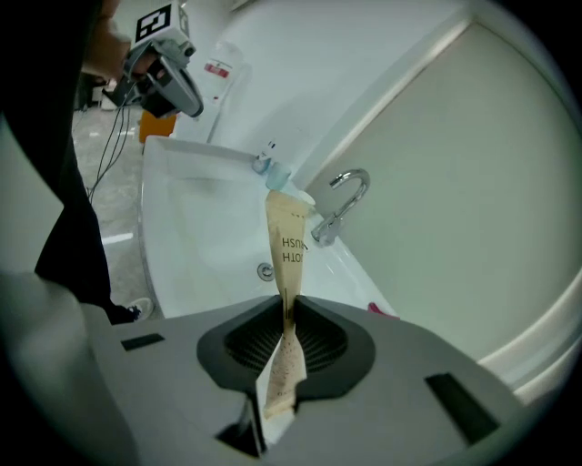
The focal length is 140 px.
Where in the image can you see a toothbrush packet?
(285, 241)

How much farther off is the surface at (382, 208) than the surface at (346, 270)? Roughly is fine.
The surface at (382, 208) is more remote from the camera than the surface at (346, 270) by 8 centimetres.

